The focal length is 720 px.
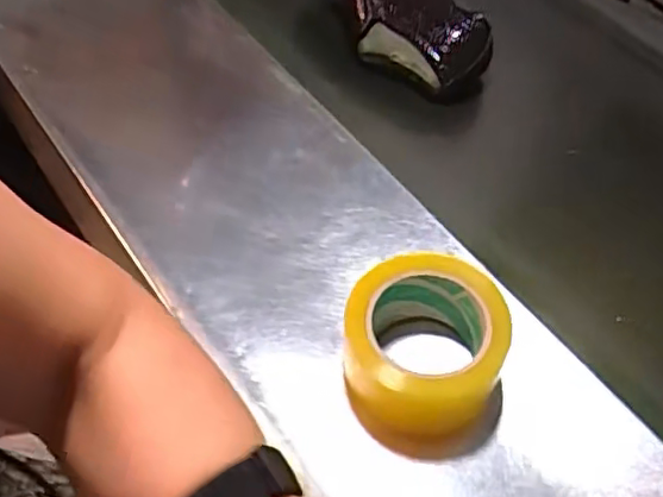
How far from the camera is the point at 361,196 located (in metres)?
0.61

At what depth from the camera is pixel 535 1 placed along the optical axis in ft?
3.36

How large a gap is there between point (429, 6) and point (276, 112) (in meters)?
0.21

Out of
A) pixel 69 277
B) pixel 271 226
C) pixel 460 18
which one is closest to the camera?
pixel 69 277

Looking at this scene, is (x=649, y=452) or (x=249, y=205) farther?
(x=249, y=205)

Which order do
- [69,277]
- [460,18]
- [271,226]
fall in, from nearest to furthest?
1. [69,277]
2. [271,226]
3. [460,18]

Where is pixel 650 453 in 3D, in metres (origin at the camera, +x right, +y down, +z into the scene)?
(0.214, 0.138, 0.476)

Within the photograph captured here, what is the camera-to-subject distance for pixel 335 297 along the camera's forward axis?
1.826 ft

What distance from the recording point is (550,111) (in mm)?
831

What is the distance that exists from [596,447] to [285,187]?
1.053ft

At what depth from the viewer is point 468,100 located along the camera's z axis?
76.7 cm

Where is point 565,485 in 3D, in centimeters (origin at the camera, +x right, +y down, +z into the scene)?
(15.6, 15.8, 47.5)

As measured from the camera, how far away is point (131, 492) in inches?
11.54

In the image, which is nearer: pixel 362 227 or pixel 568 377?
pixel 568 377

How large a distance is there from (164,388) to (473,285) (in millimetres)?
259

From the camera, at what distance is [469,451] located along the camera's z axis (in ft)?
1.63

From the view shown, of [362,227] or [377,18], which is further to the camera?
[377,18]

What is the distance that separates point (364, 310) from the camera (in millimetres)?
482

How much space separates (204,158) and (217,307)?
0.556 feet

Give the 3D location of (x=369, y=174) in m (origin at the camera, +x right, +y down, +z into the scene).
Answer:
(0.033, -0.064, 0.623)

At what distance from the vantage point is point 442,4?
761 millimetres

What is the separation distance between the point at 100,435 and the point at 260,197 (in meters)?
0.35

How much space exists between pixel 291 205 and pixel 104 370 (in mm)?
336
